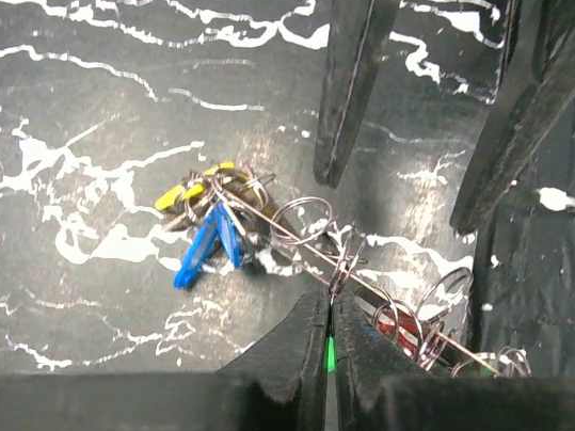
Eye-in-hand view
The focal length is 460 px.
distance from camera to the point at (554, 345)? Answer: ~22.7 centimeters
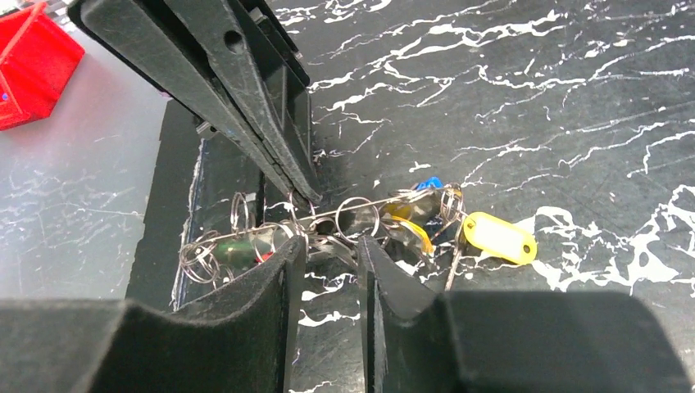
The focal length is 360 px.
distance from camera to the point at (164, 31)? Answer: ~14.8 centimeters
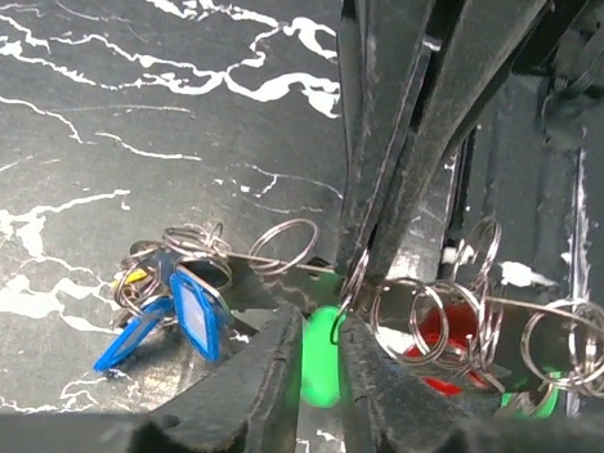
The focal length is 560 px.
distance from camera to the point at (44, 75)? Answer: ~29.7 centimeters
